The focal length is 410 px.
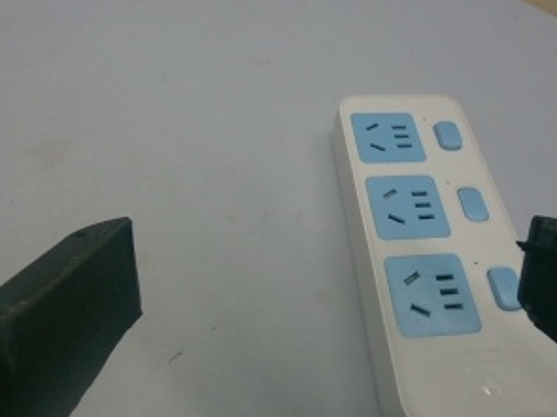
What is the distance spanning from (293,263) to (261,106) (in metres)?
0.108

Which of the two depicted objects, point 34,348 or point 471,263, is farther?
point 471,263

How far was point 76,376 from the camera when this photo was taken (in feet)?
0.239

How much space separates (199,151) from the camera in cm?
23.6

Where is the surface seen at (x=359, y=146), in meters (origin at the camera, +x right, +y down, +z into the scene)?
(0.041, -0.031, 0.206)

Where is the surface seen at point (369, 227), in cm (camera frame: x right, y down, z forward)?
(4.0, 0.8, 18.1)

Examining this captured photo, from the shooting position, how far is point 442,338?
0.156 m

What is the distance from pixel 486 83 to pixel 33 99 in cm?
29.5

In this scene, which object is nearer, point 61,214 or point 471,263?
point 471,263

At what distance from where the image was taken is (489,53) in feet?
0.981

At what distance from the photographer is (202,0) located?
0.316 m

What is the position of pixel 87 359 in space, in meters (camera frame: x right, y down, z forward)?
(-0.035, 0.027, 0.075)

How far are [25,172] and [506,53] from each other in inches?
13.02

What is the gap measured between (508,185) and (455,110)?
0.055m

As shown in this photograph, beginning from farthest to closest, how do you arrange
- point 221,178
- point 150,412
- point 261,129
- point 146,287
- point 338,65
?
point 338,65
point 261,129
point 221,178
point 146,287
point 150,412

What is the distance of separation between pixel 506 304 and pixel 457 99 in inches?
6.27

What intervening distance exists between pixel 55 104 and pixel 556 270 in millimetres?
265

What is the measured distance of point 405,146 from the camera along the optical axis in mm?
207

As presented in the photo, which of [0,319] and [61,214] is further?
[61,214]

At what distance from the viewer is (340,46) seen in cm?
29.5

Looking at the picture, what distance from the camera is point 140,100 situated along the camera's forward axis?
0.255 meters

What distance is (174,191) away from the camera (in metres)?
0.220

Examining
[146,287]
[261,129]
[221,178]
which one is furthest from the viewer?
[261,129]
